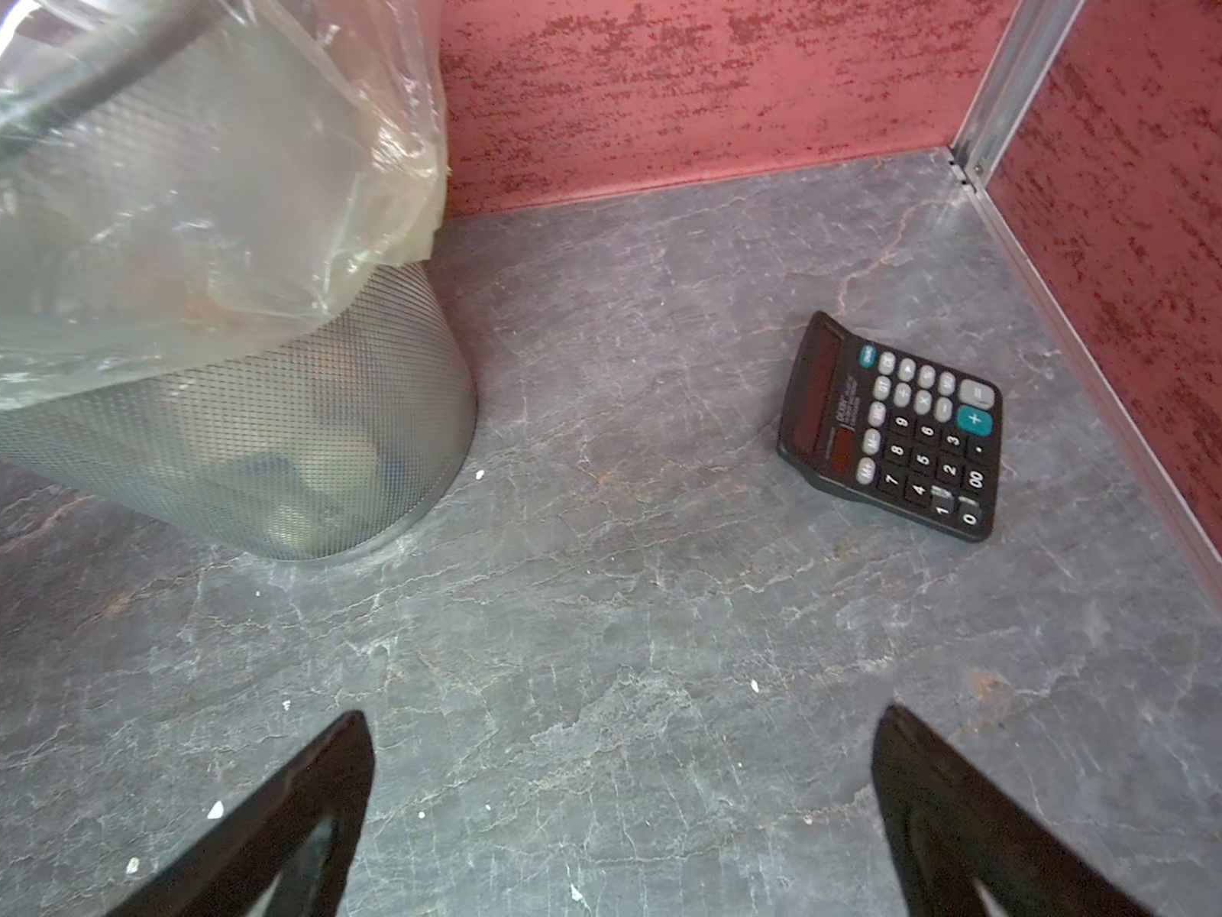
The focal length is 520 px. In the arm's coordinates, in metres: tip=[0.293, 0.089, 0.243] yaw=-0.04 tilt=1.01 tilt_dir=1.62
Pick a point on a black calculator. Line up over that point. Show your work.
Black calculator: pixel (893, 429)
Going straight down, the gripper lands at: (668, 762)
Error right in the image ≈ 0.163 m
Error up in the image ≈ 0.180 m
Image right, in the arm's axes = (cos(yaw), sin(yaw)) = (cos(-0.04), sin(-0.04)) = (0.999, -0.040)
Image up, in the arm's axes = (-sin(yaw), cos(yaw)) = (0.040, 0.999)
Move = error right × image right + error up × image up = 0.163 × (0.999, -0.040) + 0.180 × (0.040, 0.999) = (0.170, 0.173) m
New position = tip + move = (0.293, 0.089) + (0.170, 0.173) = (0.463, 0.262) m
Length of the move = √(0.170² + 0.173²) = 0.243 m
Lined up before moving (within 0.02 m)? 0.243 ≥ 0.02, so no
